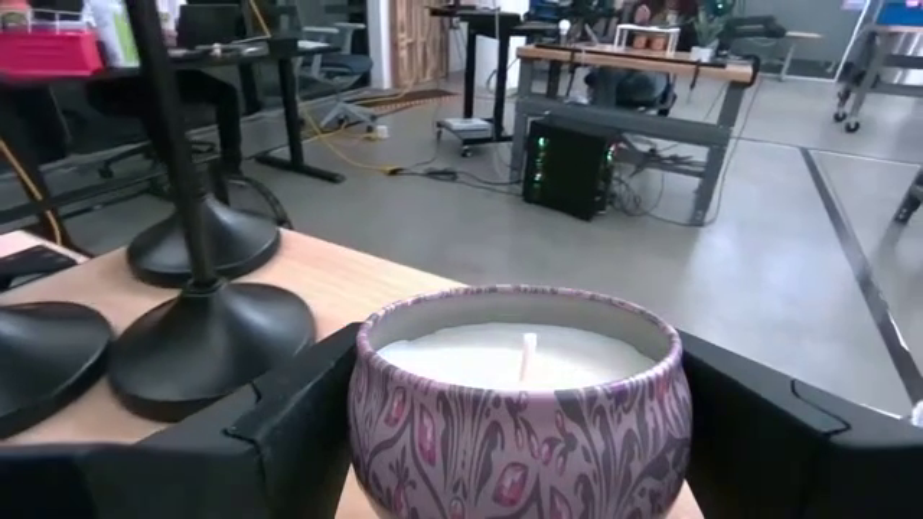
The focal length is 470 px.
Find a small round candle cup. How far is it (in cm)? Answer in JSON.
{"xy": [476, 453], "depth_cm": 6.5}
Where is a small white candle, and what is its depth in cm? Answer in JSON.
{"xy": [469, 355], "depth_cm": 9.9}
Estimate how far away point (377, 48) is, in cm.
490.7
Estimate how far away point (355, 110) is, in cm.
394.7
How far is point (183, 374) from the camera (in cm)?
15.0
